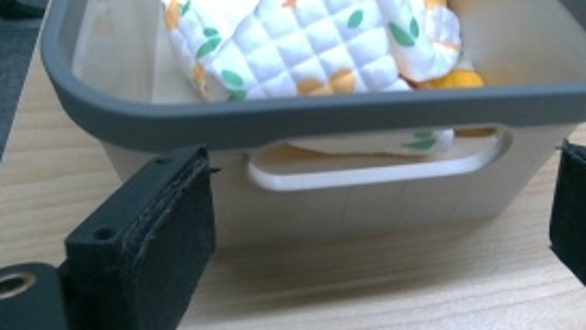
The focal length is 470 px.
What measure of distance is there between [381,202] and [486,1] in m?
0.14

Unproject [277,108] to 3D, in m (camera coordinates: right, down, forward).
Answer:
(-0.004, -0.015, 0.122)

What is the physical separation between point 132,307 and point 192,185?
27 millimetres

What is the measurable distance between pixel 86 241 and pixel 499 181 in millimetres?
152

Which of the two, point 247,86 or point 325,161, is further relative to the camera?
point 325,161

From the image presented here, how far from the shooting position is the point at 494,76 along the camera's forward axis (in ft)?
0.76

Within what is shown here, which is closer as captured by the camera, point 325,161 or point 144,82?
point 325,161

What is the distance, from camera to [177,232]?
0.270 feet

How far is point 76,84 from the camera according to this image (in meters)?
0.12

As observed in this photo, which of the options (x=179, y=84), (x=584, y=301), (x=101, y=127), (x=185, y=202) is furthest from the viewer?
(x=179, y=84)

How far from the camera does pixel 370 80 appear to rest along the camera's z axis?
0.17 metres

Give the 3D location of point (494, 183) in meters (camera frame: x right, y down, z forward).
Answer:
(0.078, 0.007, 0.174)

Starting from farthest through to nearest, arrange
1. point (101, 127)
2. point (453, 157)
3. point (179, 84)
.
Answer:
point (179, 84)
point (453, 157)
point (101, 127)

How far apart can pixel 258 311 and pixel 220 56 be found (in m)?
0.10

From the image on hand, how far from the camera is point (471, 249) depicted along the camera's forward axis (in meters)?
0.20

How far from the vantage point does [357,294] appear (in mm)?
186

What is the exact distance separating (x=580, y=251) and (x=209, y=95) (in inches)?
5.28

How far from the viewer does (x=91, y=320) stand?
6.9 centimetres

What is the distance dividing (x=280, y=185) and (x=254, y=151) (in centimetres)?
2.3

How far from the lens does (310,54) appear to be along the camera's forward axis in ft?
0.54

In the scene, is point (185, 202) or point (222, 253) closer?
point (185, 202)

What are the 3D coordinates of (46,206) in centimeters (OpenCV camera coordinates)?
(-10.3, 1.7, 20.6)

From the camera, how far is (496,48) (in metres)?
0.23
